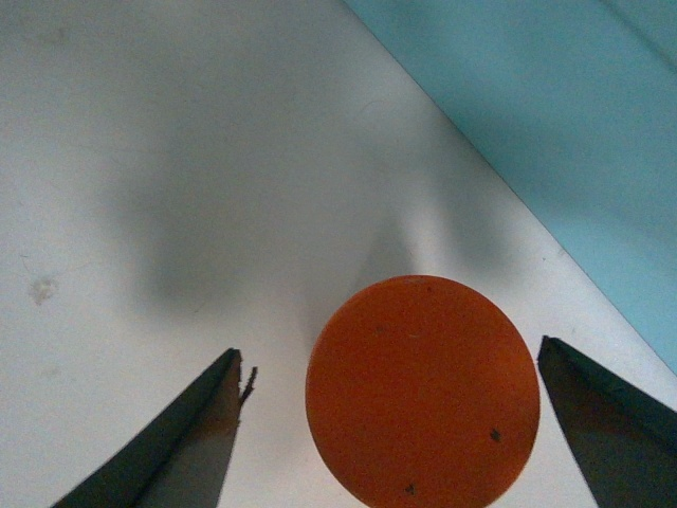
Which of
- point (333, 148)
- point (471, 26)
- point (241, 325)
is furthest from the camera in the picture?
point (333, 148)

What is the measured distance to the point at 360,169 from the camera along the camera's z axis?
17.6 centimetres

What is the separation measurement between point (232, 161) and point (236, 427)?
0.11 metres

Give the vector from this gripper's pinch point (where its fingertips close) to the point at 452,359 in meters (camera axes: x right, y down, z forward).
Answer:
(0.014, -0.003, -0.018)

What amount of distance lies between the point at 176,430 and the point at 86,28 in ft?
0.62

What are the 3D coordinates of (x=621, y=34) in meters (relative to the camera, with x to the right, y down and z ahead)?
(0.066, -0.052, 0.097)

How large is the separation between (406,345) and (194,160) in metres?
0.13

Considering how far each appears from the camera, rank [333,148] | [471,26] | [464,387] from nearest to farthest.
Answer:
1. [464,387]
2. [471,26]
3. [333,148]

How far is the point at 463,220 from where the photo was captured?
175 millimetres

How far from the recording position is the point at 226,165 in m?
0.17

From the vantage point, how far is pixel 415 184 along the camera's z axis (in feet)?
0.58

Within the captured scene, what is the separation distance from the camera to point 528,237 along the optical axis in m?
0.17

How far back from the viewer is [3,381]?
148mm

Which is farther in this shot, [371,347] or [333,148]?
[333,148]

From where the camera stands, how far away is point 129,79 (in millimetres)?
177

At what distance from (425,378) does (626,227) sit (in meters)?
0.10

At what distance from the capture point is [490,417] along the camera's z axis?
0.261 ft

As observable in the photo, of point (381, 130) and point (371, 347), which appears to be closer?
point (371, 347)

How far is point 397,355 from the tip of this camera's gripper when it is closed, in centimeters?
1.9

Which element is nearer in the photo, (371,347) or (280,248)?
(371,347)

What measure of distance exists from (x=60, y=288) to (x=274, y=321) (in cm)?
8.1

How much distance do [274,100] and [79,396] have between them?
0.451ft

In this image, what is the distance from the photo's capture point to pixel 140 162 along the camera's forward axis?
168mm

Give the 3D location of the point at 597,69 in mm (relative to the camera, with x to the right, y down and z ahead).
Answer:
(67, -49, 108)

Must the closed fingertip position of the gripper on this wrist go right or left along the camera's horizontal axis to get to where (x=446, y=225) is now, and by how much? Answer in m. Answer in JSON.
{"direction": "right", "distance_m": 0.036}

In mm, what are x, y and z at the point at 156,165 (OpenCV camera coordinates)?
(-74, -38, 168)

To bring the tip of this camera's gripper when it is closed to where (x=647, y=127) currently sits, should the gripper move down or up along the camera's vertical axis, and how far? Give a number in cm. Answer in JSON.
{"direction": "up", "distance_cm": 5.6}
